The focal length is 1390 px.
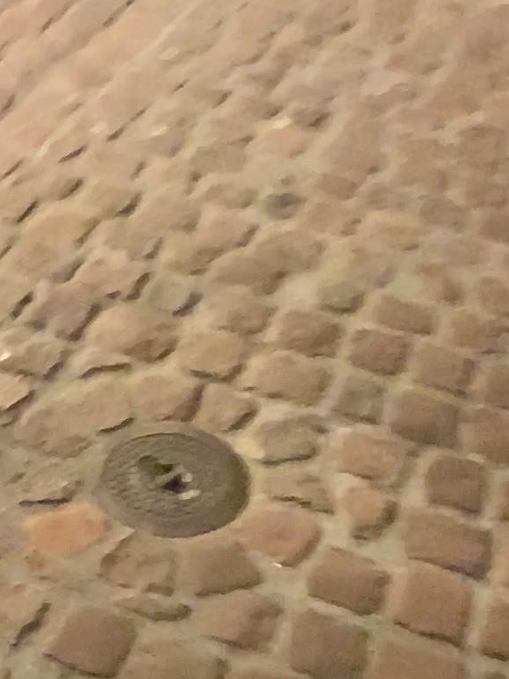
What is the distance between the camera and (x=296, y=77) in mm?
2693

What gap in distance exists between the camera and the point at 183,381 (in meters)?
1.93

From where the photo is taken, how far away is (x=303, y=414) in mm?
1902

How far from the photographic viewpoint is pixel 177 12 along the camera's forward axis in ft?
9.38

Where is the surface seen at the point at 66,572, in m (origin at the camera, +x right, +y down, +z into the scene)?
(-0.22, 0.27, 1.62)

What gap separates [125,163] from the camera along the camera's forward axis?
2.36 meters

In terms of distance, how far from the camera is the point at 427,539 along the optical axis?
1743mm

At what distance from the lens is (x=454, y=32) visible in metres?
2.95

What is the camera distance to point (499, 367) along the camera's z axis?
2.04m

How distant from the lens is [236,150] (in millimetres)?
2444

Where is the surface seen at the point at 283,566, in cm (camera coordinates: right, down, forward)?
(3, 27, 167)
